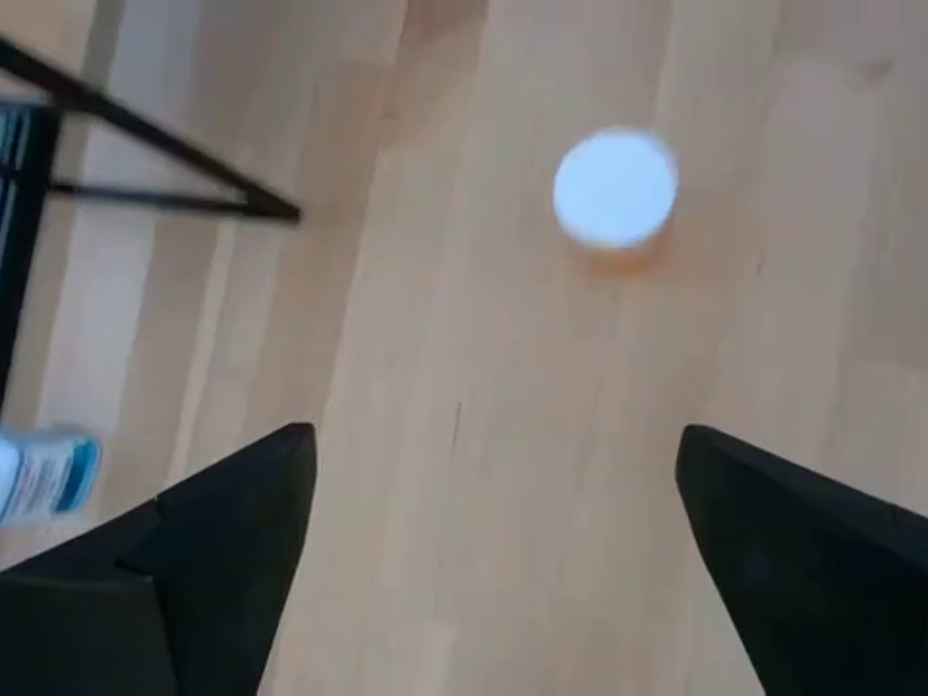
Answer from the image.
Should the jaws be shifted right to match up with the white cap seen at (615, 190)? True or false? true
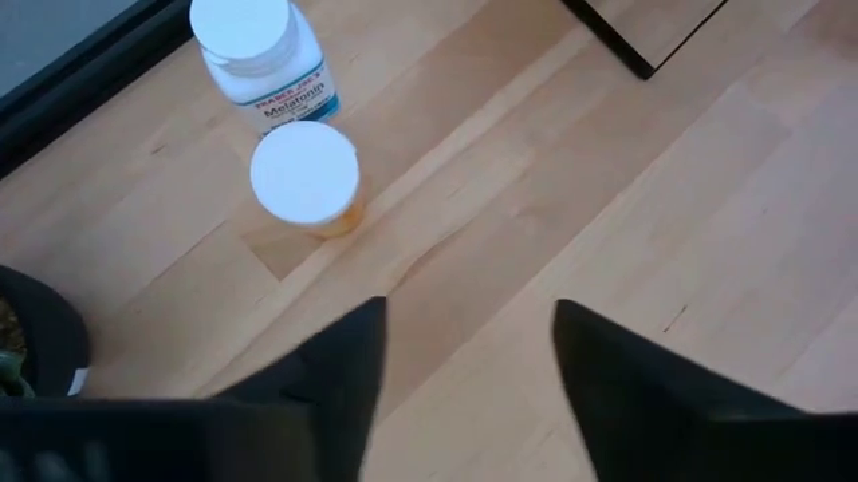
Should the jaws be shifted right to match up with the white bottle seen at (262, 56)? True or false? false
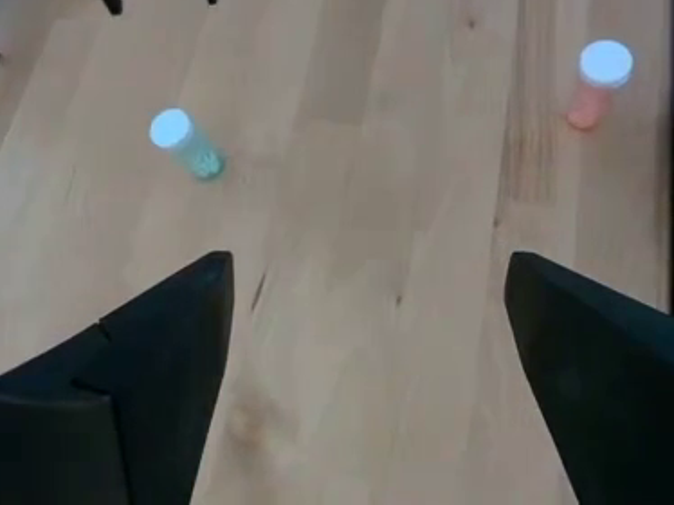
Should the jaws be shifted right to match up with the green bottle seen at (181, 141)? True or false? false
